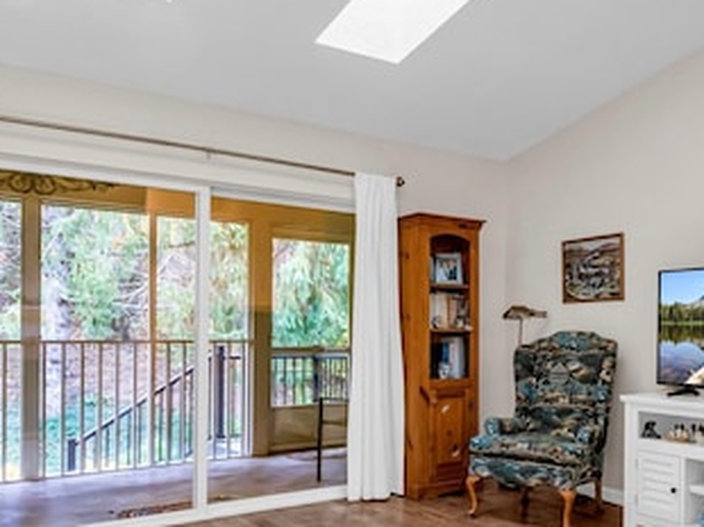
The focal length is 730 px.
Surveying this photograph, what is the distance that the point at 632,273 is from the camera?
4294 millimetres

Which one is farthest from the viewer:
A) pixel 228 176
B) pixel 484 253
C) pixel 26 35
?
pixel 484 253

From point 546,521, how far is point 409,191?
236 centimetres

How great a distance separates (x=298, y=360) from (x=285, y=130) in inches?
57.0

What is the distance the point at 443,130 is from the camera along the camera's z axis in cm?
488

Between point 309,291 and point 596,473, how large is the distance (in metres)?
2.14

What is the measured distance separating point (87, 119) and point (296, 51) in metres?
1.13

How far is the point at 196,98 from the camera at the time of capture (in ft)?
14.3

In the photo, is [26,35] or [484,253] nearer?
[26,35]

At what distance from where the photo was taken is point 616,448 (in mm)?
4354

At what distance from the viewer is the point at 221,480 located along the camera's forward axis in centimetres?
457

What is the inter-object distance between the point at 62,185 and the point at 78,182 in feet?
0.26

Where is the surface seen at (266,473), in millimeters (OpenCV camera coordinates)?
(-533, 1379, 4780)

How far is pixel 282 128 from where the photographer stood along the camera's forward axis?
4.63 m

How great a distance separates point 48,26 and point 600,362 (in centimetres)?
332

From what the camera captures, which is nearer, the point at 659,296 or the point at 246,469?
the point at 659,296

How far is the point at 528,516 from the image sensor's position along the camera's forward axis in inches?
161

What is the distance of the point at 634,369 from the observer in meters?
4.24

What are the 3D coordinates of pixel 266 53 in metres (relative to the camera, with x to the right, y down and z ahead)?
(-0.40, -1.06, 3.97)

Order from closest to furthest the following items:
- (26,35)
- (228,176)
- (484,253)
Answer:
(26,35)
(228,176)
(484,253)

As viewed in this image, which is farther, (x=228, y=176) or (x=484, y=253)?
(x=484, y=253)

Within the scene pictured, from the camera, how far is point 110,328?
14.1 ft

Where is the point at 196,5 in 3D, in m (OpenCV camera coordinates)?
(-0.67, -1.15, 3.59)
